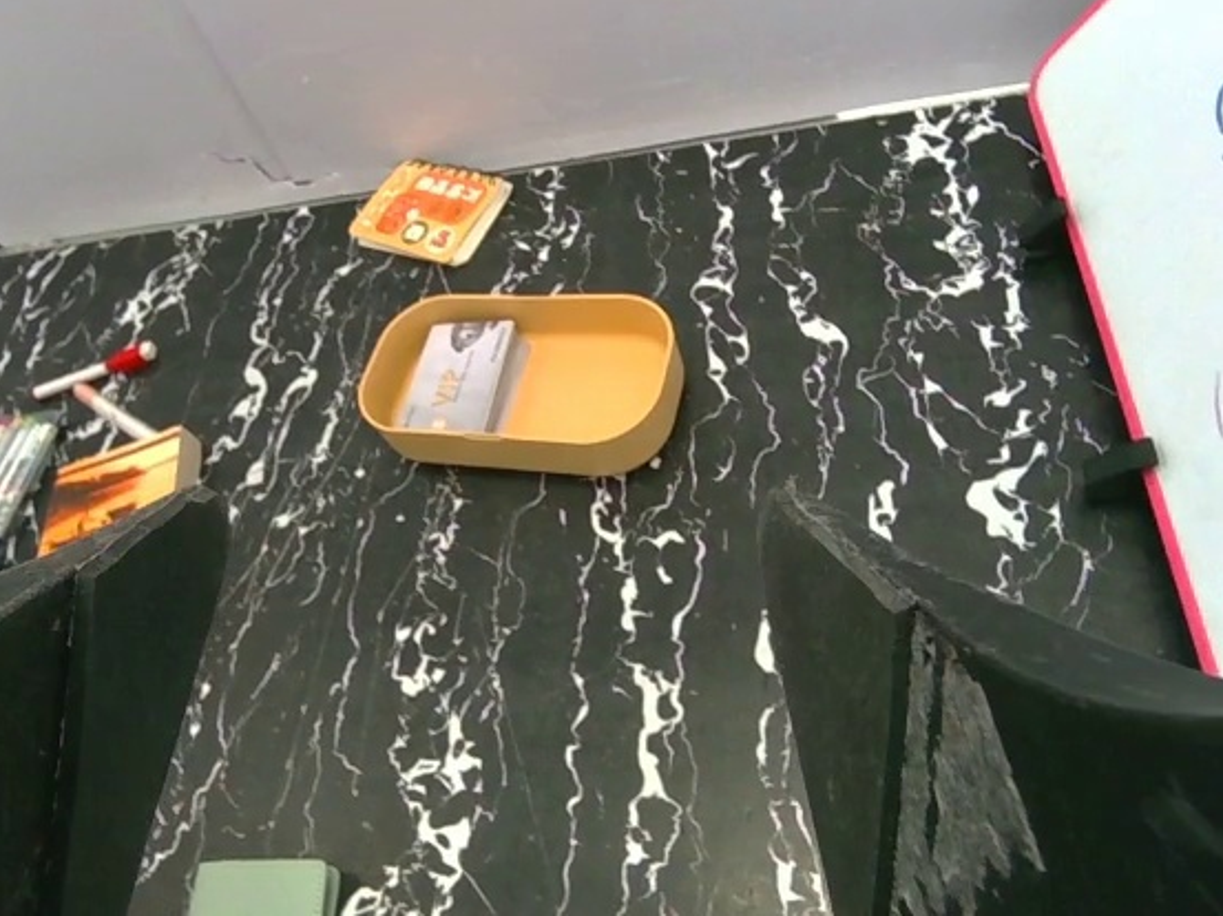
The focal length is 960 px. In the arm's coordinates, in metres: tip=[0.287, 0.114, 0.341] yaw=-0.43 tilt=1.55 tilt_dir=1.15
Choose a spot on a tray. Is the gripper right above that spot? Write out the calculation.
Tray: at (549, 448)
Spot straight below the gripper: (796, 903)
Gap right in the picture ≈ -0.087 m
Gap up in the picture ≈ 0.220 m
Picture right, in the arm's axes = (cos(yaw), sin(yaw)) = (cos(-0.43), sin(-0.43)) = (0.909, -0.417)
Picture up, in the arm's axes = (-sin(yaw), cos(yaw)) = (0.417, 0.909)
Move = gap right × picture right + gap up × picture up = -0.087 × (0.909, -0.417) + 0.220 × (0.417, 0.909) = (0.013, 0.236) m
Target = tip + move = (0.287, 0.114) + (0.013, 0.236) = (0.300, 0.350) m
Distance to move = √(0.013² + 0.236²) = 0.236 m
Lined up (within 0.02 m)? 0.236 ≥ 0.02, so no
